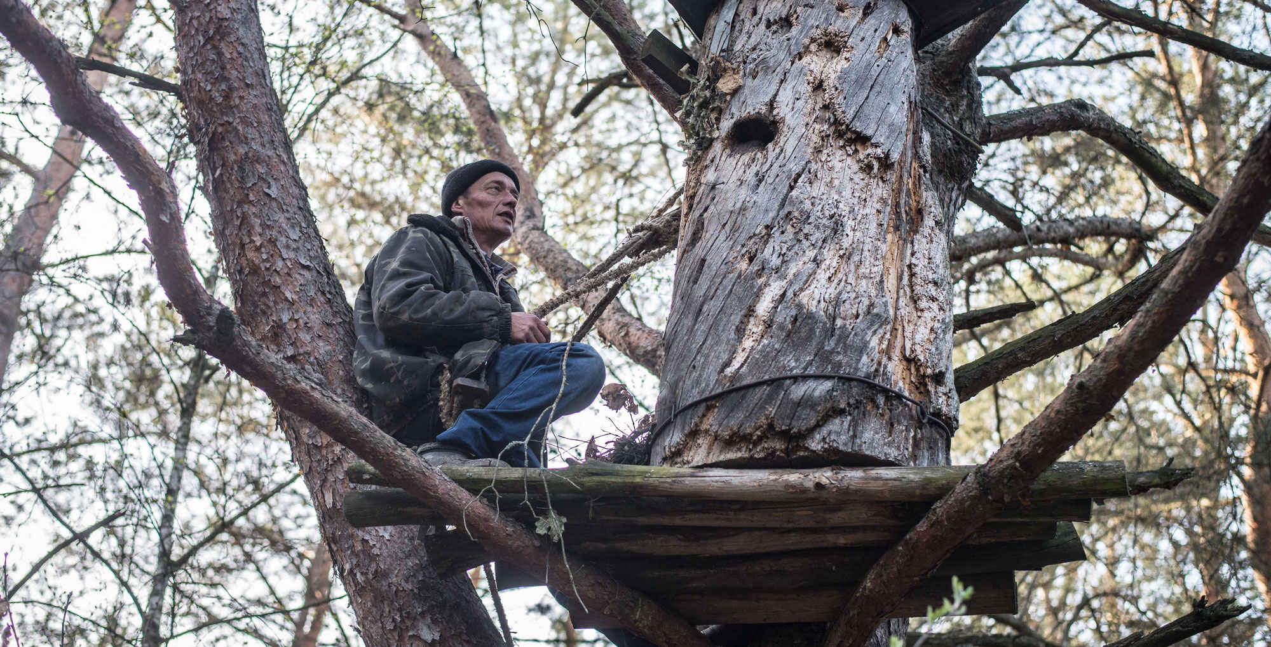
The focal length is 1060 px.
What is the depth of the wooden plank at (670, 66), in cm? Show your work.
Edge pixels: (643, 43), (690, 84)
Physical size ≈ 25.9 cm
Apparent size = sqrt((690 - 643)^2 + (84 - 43)^2) = 62 px
Depth = focal length * physical size / apparent size = 1060 * 25.9 / 62 = 442.8 cm
